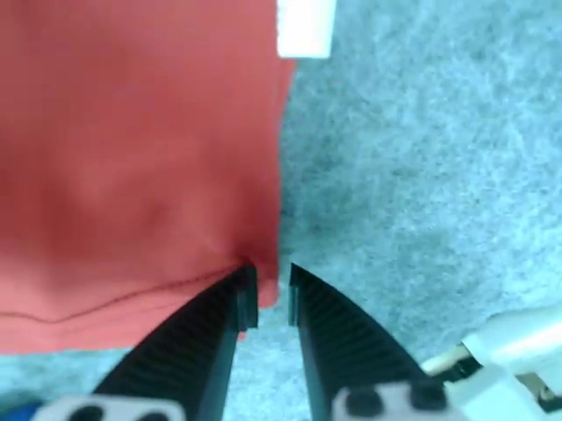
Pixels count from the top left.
Seen from the camera, the spot at (165, 132) lies at a depth of 3.7 inches.
Between the spot at (545, 349) and the spot at (234, 103), the object deeper in the scene is the spot at (545, 349).
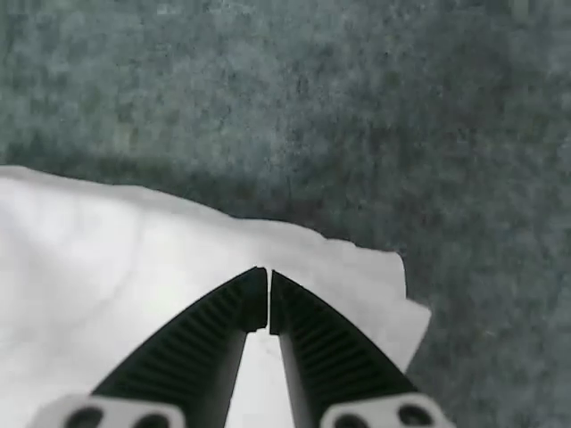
Seen from the camera, the spot at (26, 345) lies at a depth of 6.7 inches.
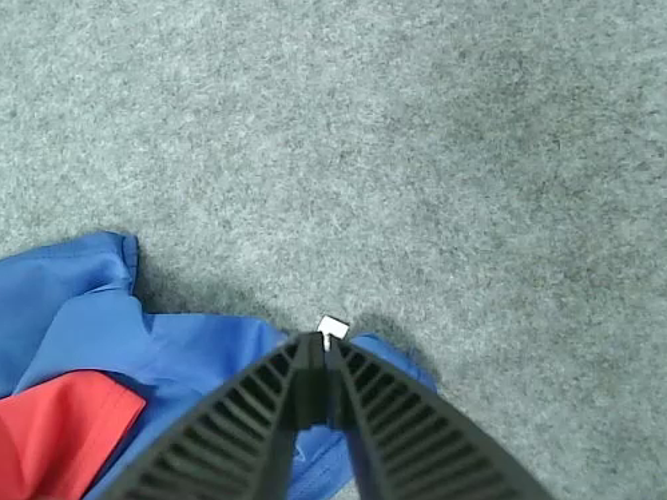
Seen from the camera, the spot at (266, 193) lies at a depth of 11.8 inches.
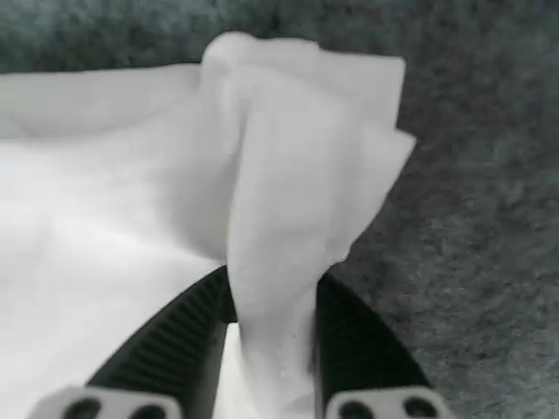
Seen from the camera, the spot at (196, 249) lies at a depth of 4.6 inches.
